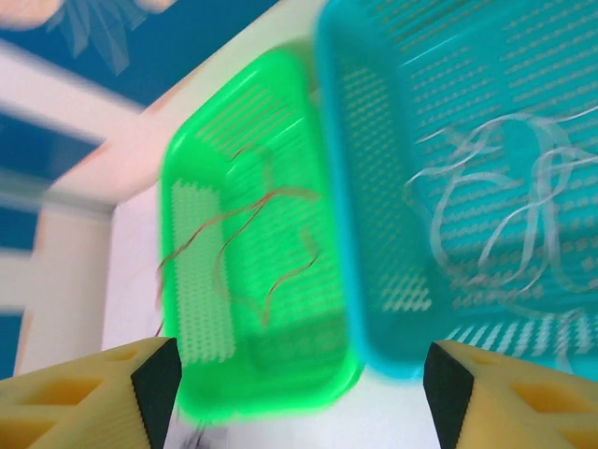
Operator: In the wrist cam view, is the teal basket seen at <409, 67> up or down from where the gripper points, and by how much? Roughly is fine.
Robot: 5 centimetres up
Operator: Whether the teal basket seen at <409, 67> is to the gripper's right.
Robot: yes
Operator: What's the approach-axis offset to the teal basket seen at <409, 67> from the fingertips? Roughly is fine.
Robot: ~36 centimetres
